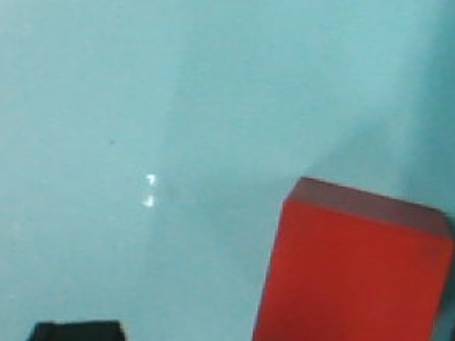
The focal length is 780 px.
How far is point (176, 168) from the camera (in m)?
0.195
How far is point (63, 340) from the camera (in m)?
0.106
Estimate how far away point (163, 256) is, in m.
0.198
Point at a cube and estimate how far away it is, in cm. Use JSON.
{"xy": [360, 259], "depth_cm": 15.7}
